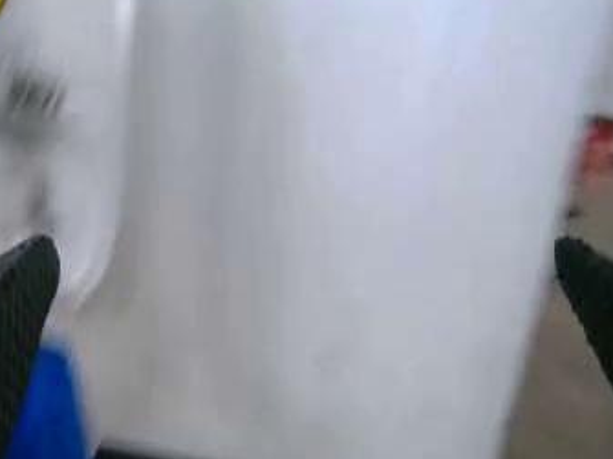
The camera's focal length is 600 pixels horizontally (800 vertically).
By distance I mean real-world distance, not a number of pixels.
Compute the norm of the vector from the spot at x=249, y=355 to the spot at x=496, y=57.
Just about 11.2 in.
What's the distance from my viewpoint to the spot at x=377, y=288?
That's 21.1 in.
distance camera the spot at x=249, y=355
It's about 21.5 in away.
